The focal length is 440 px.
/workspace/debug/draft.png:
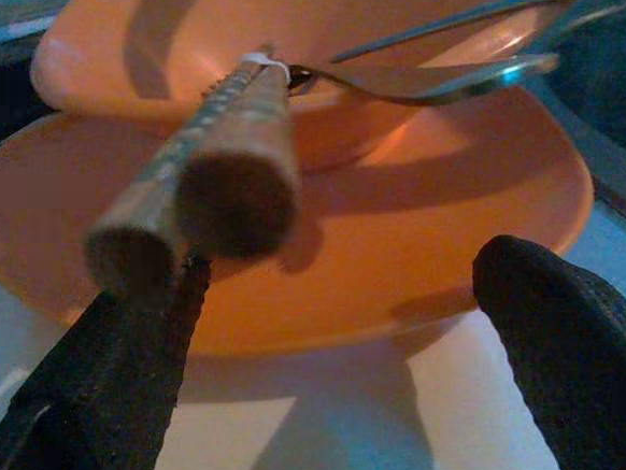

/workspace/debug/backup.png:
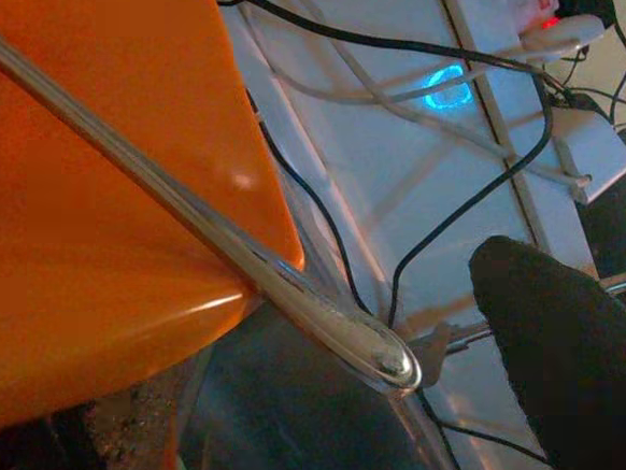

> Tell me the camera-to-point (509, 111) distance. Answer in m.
0.38
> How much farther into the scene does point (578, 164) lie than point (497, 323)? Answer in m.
0.29
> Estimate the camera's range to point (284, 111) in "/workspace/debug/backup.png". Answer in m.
0.41
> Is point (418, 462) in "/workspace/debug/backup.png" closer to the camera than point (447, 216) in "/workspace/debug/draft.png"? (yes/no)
No.
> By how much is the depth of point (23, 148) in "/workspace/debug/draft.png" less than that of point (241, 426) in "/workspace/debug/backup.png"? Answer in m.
0.26
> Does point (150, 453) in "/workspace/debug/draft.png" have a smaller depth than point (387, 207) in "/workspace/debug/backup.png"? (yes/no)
Yes.
